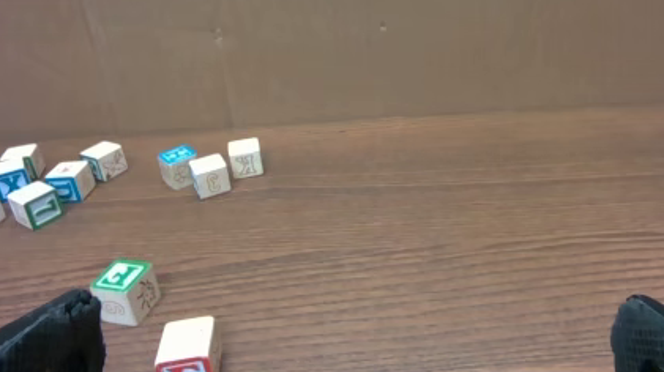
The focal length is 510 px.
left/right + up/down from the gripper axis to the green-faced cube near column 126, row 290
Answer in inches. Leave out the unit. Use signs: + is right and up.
(-6.3, -6.4)
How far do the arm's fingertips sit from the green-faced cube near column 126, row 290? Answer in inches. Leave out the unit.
11.7
